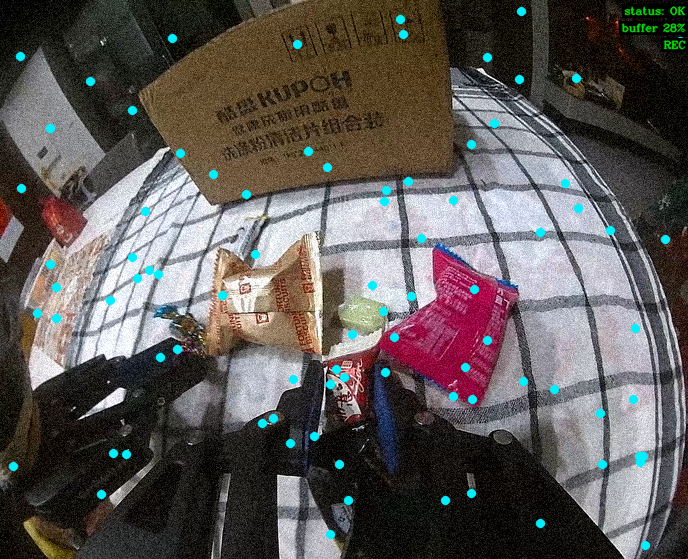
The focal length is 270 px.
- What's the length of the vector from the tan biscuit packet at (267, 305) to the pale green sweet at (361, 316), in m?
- 0.050 metres
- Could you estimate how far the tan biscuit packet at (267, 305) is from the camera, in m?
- 0.131 metres
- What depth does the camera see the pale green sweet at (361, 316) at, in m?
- 0.141 metres
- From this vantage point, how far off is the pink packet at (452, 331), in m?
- 0.111 metres
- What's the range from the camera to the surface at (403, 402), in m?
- 0.090 metres
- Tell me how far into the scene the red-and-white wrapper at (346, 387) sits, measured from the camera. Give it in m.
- 0.108 metres
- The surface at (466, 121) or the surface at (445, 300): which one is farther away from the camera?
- The surface at (466, 121)
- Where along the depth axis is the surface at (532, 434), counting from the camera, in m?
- 0.097 metres
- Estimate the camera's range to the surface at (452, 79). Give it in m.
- 0.309 metres
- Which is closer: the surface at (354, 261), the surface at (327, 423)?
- The surface at (327, 423)
